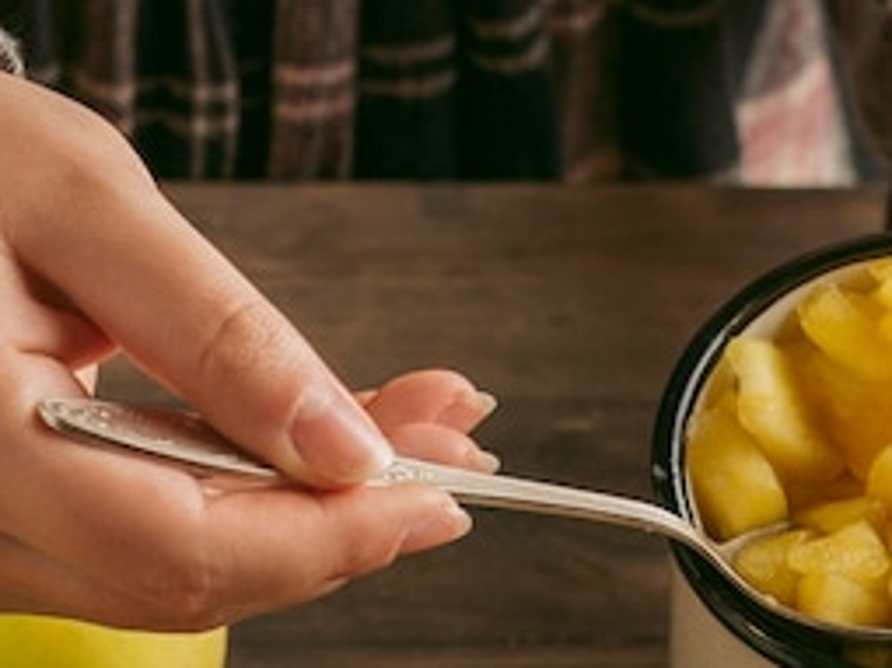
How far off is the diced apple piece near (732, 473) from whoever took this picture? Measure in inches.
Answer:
about 28.2 inches
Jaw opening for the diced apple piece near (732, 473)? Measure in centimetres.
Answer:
about 1.2 centimetres
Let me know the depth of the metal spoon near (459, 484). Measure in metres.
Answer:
about 0.714 metres
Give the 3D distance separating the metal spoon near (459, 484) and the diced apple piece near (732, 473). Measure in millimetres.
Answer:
about 41 millimetres
